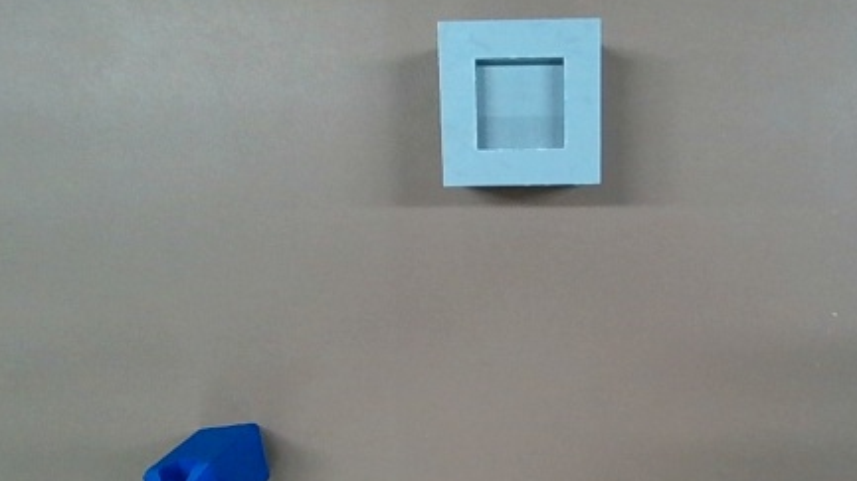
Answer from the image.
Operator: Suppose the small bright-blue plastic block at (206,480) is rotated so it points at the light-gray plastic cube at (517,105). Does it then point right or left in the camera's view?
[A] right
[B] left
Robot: [A] right
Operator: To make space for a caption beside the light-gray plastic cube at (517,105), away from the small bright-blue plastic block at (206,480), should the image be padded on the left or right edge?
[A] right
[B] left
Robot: [A] right
